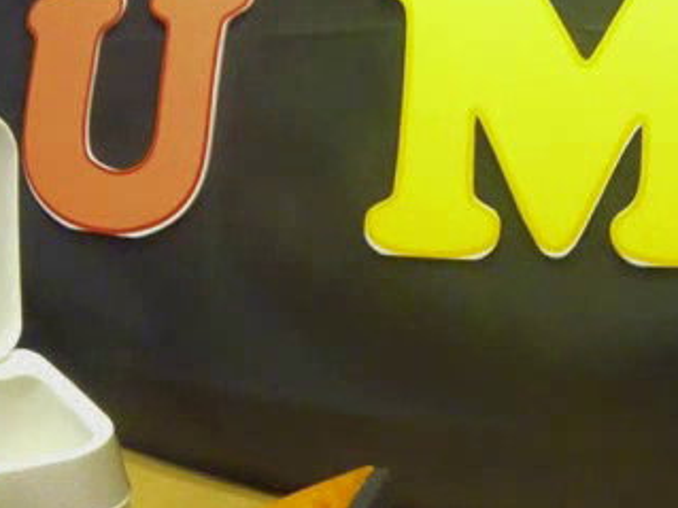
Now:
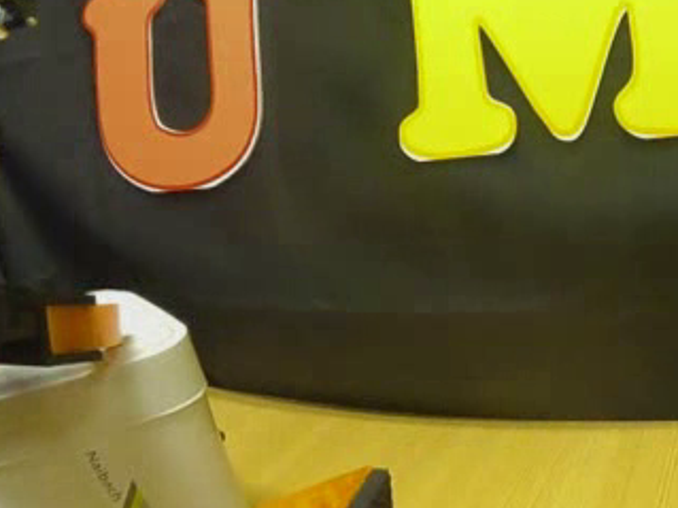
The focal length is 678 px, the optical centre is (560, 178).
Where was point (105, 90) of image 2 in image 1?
[36, 103]
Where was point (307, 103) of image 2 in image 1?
[261, 163]
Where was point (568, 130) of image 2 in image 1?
[557, 246]
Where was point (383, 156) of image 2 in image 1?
[342, 239]
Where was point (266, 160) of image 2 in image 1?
[206, 218]
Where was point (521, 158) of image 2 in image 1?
[499, 267]
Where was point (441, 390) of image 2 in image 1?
hidden
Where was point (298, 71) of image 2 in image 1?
[260, 128]
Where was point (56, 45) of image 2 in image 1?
out of view
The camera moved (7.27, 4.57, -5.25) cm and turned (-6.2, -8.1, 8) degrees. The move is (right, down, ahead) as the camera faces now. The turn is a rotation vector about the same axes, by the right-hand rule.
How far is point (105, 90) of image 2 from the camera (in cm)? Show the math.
Match in image 1: (36, 103)
Lens distortion: too large to triangulate
Depth ≈ 77.3 cm
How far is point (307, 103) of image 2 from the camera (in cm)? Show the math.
Match in image 1: (261, 163)
Lens distortion: too large to triangulate
Depth ≈ 69.3 cm
